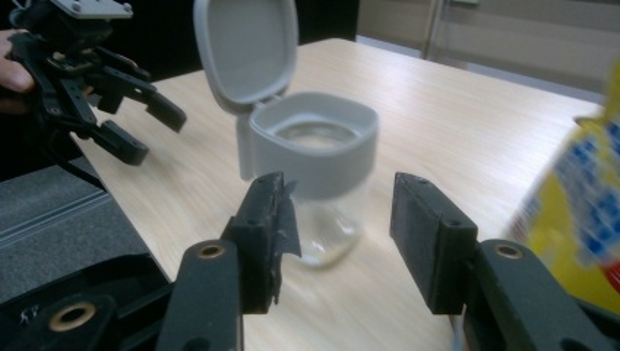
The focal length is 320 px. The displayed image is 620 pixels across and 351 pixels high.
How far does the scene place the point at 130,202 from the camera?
0.975ft

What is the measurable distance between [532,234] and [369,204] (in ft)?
0.48

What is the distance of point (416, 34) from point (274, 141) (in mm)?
1675

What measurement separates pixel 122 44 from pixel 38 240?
26.92 inches

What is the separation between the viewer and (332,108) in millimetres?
229

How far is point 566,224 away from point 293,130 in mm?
162

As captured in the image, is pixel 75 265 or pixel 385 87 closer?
pixel 385 87

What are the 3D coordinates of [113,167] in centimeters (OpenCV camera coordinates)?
(-21.2, -0.8, 34.2)

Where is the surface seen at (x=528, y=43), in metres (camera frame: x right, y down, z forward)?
(0.888, -0.535, 1.277)

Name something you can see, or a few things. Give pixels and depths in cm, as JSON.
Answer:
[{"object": "jar", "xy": [320, 167], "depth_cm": 17.6}]

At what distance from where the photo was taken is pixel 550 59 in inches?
49.15

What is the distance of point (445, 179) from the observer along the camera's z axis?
0.32 meters

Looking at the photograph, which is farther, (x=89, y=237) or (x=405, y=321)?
(x=89, y=237)

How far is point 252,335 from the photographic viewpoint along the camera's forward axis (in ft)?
0.64

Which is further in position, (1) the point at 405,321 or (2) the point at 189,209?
(2) the point at 189,209

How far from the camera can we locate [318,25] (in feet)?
4.30

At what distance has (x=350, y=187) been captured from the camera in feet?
0.62

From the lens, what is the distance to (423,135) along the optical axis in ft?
1.27
